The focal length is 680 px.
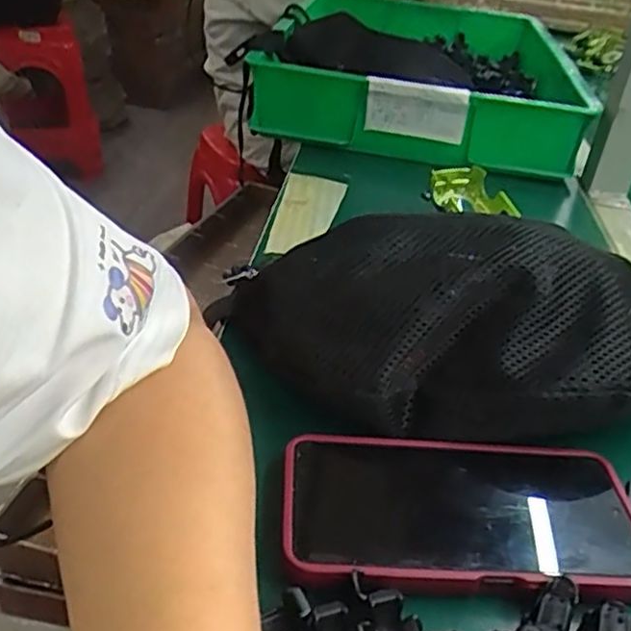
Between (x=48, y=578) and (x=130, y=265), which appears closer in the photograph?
(x=130, y=265)

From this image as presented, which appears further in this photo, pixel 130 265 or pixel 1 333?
pixel 130 265

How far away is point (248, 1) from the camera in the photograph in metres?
1.146

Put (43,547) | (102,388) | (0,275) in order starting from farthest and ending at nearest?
(43,547) → (102,388) → (0,275)

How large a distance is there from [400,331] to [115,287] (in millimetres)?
149

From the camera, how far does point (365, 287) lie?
0.371 metres

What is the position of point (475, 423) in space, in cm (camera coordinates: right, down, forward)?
(8.3, 5.6, 35.3)

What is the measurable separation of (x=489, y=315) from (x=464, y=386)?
3.9cm

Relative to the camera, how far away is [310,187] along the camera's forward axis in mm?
634

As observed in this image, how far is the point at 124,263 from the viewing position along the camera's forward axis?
0.908 ft

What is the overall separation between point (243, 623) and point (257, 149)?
1.187 meters

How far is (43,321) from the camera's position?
236 millimetres

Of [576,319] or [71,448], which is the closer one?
[71,448]

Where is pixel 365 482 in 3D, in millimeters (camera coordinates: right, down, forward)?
(29, 95, 386)

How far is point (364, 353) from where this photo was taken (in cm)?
34.9

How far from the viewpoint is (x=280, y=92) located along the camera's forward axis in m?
0.681

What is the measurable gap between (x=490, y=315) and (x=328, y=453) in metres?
0.116

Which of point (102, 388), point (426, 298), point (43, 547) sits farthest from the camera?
point (43, 547)

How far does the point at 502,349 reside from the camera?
35.2cm

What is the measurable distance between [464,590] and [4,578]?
1.865 ft

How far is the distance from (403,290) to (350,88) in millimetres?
376

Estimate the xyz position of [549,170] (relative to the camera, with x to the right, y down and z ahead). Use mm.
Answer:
(240, -148, 693)

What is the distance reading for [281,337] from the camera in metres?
0.374
